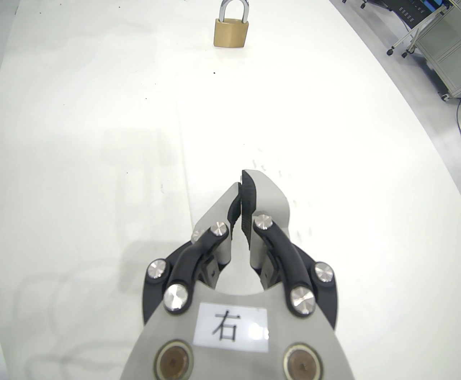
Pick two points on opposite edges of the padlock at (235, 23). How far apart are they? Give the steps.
Actual span ≈ 4.4 cm
Endpoints: (215, 22), (248, 24)
Span in pixels = √((248 − 215)² + (24 − 22)²) = 33 px
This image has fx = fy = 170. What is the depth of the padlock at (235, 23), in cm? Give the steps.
Distance = focal length × actual span / span in pixels = 170 × 4.4 / 33 = 22.7 cm
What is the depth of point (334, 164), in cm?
21.0
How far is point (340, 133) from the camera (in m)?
0.23
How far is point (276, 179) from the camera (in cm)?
18.7
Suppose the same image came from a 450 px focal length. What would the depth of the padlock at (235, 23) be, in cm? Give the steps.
Distance = focal length × actual span / span in pixels = 450 × 4.4 / 33 = 60.0 cm
